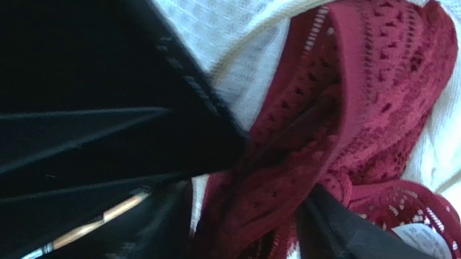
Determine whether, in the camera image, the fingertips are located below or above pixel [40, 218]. above
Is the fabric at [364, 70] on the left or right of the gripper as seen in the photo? right
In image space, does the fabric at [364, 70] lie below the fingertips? no
